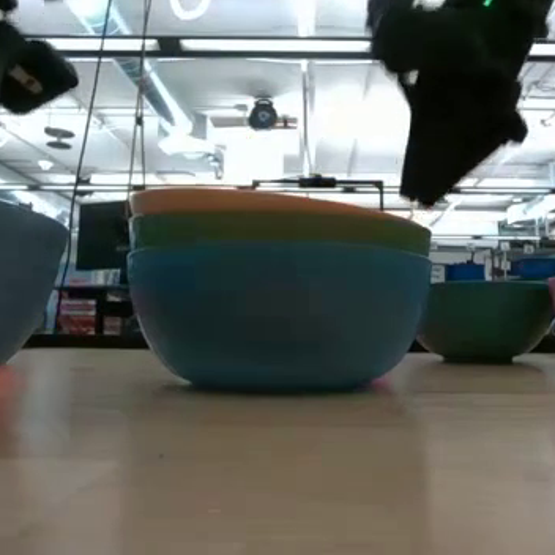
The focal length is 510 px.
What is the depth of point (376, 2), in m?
0.35
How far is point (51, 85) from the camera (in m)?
0.41
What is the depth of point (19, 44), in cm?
34.6
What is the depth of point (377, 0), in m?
0.35
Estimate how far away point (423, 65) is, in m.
0.40
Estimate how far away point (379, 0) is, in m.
0.35
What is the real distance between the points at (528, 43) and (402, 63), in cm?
9.6
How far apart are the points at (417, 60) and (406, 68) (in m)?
0.02
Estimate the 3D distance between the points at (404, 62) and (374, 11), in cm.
5.1
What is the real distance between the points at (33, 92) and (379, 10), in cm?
27.4
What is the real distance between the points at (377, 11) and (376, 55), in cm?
3.2
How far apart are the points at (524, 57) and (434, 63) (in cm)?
7.3
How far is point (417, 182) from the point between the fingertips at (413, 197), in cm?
2.5
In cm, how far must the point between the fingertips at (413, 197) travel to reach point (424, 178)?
2.9
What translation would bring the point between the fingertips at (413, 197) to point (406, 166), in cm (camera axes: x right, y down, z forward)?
-0.9, -1.9, -2.1
